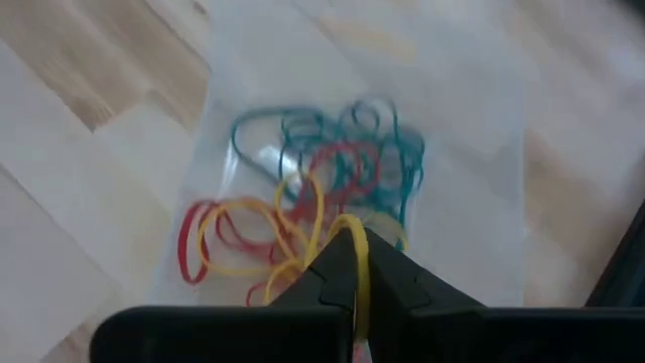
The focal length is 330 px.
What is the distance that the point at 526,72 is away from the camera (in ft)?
0.839

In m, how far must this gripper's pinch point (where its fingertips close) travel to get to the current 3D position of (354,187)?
0.098

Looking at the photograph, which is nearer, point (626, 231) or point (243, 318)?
point (243, 318)

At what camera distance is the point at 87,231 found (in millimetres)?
174

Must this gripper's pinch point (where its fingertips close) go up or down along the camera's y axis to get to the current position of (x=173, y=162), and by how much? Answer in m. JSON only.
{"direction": "up", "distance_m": 0.031}

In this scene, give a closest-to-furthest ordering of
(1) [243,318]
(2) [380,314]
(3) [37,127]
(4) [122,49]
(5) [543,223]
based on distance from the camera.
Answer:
(1) [243,318]
(2) [380,314]
(3) [37,127]
(4) [122,49]
(5) [543,223]

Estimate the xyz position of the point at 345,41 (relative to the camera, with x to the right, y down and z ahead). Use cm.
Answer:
(1.6, -10.1, 23.3)

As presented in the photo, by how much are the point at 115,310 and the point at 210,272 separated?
4.9 centimetres

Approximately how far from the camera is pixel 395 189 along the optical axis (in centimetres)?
21.1

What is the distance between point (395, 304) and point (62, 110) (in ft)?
0.706

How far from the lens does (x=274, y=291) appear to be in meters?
0.181

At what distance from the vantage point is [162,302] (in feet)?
0.562

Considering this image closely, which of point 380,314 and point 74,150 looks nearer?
point 380,314

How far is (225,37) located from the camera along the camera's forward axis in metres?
0.217

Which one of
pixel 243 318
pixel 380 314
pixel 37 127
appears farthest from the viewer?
pixel 37 127

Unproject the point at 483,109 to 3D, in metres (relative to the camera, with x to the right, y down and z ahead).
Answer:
(0.117, -0.054, 0.239)

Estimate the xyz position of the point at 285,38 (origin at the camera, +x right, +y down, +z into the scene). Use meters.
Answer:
(-0.027, -0.100, 0.225)

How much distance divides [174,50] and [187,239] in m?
0.120

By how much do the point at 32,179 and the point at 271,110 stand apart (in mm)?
136

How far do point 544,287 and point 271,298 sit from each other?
17.6 centimetres

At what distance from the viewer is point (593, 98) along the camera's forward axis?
262mm

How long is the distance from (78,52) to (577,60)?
14.44 inches

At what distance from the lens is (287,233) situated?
0.626 ft

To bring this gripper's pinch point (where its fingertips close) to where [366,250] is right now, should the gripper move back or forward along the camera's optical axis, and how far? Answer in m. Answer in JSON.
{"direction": "back", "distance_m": 0.022}

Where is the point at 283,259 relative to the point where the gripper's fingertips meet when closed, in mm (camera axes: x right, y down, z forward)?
(-34, 25, 77)

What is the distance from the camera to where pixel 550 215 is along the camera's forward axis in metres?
0.227

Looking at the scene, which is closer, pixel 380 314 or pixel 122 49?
pixel 380 314
